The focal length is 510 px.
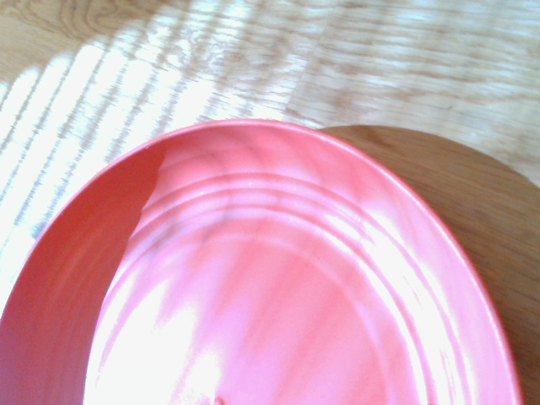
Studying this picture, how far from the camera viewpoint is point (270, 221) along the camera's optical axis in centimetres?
19.3

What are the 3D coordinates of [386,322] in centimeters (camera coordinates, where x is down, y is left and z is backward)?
(4.1, -3.8, -16.7)

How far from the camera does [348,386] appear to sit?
0.17 m

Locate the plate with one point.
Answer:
(270, 279)

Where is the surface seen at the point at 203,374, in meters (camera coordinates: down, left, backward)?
(0.065, 0.025, -0.189)

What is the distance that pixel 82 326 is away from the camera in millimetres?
207

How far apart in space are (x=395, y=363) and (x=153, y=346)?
0.09m

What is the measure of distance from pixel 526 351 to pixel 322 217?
75 mm

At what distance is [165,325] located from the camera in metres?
0.20

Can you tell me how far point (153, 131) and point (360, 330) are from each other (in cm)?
13.1

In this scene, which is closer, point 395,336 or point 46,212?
point 395,336

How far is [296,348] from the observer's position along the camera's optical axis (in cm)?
17.7

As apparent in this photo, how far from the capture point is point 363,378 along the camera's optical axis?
0.544ft

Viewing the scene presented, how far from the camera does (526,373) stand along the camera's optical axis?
0.15 meters

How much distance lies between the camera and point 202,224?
204 mm

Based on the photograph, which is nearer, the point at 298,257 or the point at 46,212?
the point at 298,257
